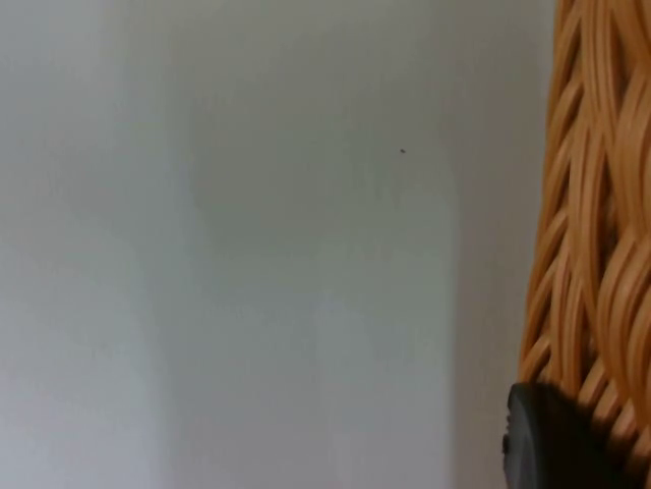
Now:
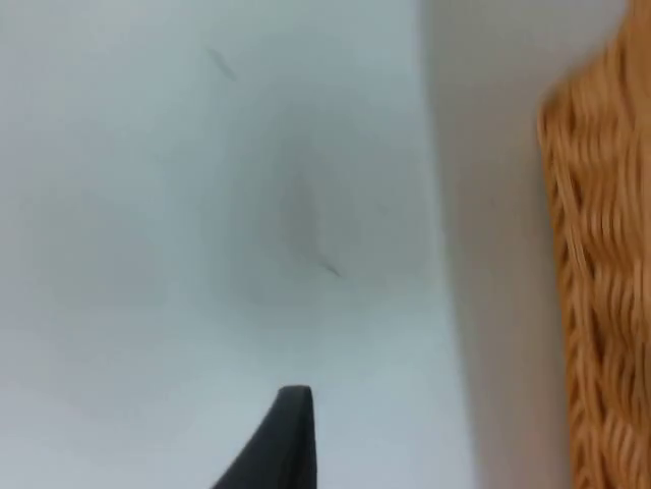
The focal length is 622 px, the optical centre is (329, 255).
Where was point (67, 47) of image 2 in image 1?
out of view
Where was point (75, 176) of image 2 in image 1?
out of view
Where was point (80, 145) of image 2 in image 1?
out of view
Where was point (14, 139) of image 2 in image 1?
out of view
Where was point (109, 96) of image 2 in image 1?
out of view
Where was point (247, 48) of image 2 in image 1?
out of view
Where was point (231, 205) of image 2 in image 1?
out of view
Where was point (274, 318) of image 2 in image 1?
out of view
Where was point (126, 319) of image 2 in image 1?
out of view
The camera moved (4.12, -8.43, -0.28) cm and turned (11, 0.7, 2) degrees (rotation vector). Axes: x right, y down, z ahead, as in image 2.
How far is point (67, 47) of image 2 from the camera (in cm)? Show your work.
Same point in image 1: out of view, so can't triangulate
Depth by eye ≈ 17.1 cm
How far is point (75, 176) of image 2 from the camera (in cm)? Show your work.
Same point in image 1: out of view, so can't triangulate
Depth by eye ≈ 17.4 cm
